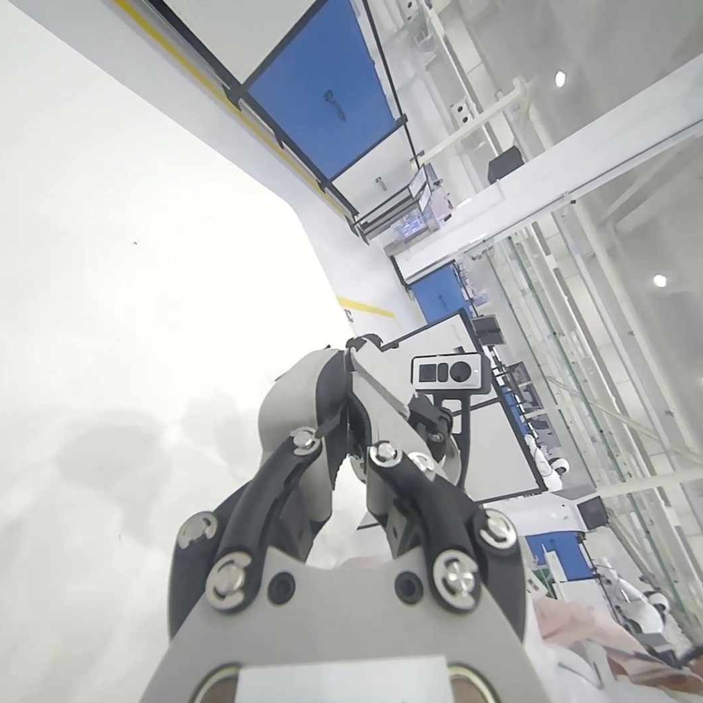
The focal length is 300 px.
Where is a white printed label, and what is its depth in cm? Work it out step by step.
Pixel: (393, 681)
Opposite edges: (238, 681), (448, 681)
Size in pixels = 448 - 238 = 210 px
Actual size ≈ 3.3 cm
Distance from the camera = focal length × actual size / size in pixels = 300 × 3.3 / 210 = 4.7 cm
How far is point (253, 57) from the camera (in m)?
1.346
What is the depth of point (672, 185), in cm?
257.2
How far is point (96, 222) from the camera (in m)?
0.234
